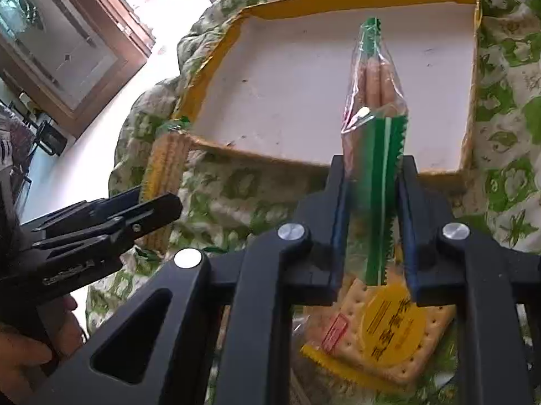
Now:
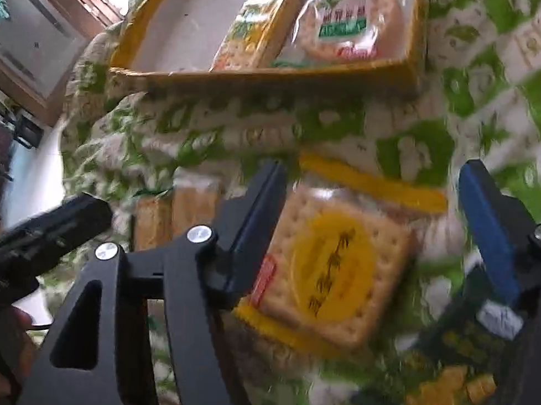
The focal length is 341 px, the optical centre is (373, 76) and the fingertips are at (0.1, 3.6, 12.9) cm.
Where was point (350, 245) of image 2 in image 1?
[408, 309]
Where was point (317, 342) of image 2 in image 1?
[375, 379]
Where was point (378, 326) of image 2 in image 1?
[422, 368]
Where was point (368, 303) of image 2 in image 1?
[418, 351]
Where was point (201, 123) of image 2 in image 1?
[269, 194]
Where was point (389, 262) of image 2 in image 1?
[436, 322]
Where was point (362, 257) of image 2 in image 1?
[416, 318]
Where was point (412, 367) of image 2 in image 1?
[447, 397]
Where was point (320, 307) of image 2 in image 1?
[381, 354]
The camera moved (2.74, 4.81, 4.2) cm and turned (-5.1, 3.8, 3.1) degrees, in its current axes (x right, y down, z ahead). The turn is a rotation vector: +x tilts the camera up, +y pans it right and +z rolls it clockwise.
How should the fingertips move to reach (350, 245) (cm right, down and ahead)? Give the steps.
Same point in image 1: (408, 309)
Lens distortion: too large to triangulate
Estimated depth ≈ 14.6 cm
Right of the camera ≈ -1.1 cm
Down from the camera ≈ 7.9 cm
From the fingertips = (right, down, depth) - fingertips = (-1.1, 7.9, 14.6) - (0.1, 3.6, 12.9) = (-1.2, 4.3, 1.7) cm
Would closing now pinch that exact spot? no
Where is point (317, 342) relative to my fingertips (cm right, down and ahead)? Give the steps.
Same point in image 1: (375, 379)
Lens distortion: too large to triangulate
Estimated depth ≈ 12.6 cm
Right of the camera ≈ -2.7 cm
Down from the camera ≈ 12.9 cm
From the fingertips = (right, down, depth) - fingertips = (-2.7, 12.9, 12.6) - (0.1, 3.6, 12.9) = (-2.8, 9.3, -0.3) cm
Would closing now pinch that exact spot? no
